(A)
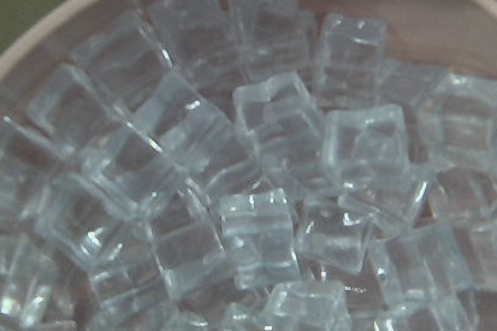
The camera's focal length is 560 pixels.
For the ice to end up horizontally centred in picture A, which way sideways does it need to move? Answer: left
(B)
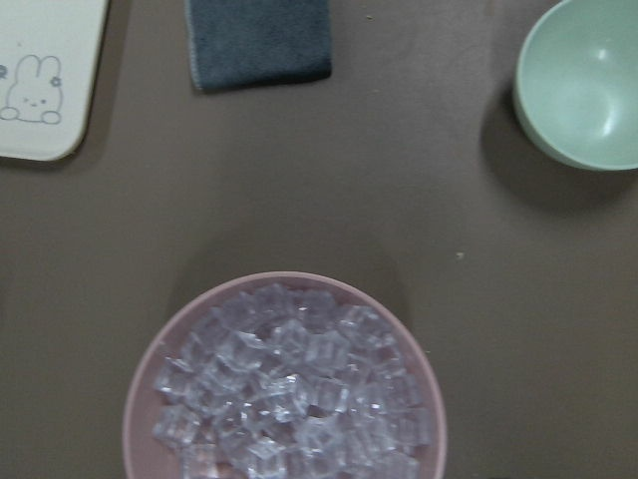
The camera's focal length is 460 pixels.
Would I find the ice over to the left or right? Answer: left
